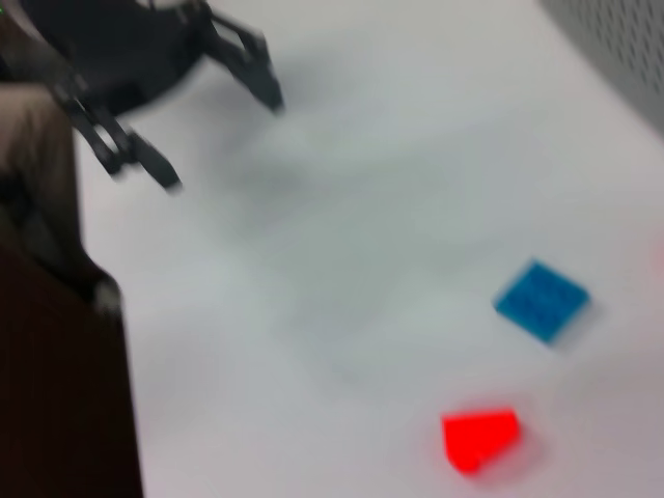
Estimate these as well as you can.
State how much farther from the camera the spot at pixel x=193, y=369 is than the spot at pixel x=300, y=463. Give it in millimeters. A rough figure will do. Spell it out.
Fifty-one millimetres.

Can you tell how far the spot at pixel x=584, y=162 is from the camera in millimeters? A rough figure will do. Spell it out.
Three hundred forty-eight millimetres.

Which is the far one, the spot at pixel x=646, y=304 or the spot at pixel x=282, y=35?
The spot at pixel x=282, y=35.

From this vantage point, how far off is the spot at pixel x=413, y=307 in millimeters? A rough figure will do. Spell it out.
Three hundred thirty-five millimetres.

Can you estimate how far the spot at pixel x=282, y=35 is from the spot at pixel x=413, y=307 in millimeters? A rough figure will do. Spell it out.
Two hundred seventy-seven millimetres.

